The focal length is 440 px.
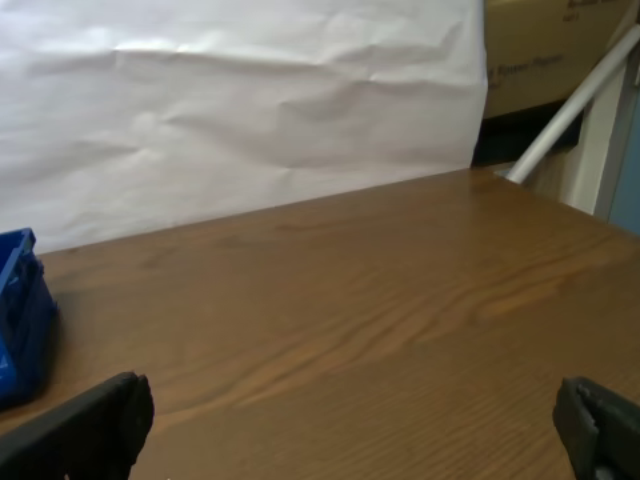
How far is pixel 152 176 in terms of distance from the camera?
56.3 centimetres

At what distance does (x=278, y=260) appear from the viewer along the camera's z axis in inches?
20.16

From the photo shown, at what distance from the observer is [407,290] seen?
0.438 metres

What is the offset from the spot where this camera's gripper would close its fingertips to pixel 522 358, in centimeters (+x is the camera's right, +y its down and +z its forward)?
(15.4, 6.4, 23.9)

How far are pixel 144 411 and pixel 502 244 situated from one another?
0.482 metres

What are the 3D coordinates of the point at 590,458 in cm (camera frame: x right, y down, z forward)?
(5.4, 4.3, 8.1)

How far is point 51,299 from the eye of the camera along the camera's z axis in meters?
0.450

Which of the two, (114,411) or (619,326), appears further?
(619,326)

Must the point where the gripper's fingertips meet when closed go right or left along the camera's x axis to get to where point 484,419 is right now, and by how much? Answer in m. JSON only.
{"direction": "right", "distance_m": 0.105}

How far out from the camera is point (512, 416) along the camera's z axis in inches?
11.44

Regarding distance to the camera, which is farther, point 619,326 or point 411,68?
point 411,68

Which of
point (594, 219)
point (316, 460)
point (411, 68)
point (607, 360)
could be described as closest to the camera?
point (316, 460)

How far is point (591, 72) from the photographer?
2.387 feet

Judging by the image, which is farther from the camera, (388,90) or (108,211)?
(388,90)

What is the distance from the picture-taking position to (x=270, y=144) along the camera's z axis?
0.594m

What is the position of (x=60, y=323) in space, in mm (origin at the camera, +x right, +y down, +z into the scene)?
(-247, 80, 437)

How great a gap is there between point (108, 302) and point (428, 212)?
0.404 m

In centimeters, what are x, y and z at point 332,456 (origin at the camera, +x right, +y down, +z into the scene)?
(0.9, 14.0, 27.9)

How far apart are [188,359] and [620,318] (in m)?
0.381

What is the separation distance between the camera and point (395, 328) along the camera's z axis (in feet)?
1.267

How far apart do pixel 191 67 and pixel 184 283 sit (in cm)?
24.9

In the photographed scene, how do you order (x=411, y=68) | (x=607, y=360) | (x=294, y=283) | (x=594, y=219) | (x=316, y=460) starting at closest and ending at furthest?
(x=316, y=460), (x=607, y=360), (x=294, y=283), (x=594, y=219), (x=411, y=68)

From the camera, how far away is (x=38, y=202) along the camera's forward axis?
53.5cm

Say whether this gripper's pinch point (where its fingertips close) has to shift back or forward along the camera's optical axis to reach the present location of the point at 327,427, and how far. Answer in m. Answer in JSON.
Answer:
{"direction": "forward", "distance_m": 0.201}

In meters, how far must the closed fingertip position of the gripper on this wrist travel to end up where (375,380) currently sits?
0.250

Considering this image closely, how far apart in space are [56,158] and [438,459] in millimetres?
504

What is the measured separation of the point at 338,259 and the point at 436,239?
0.128m
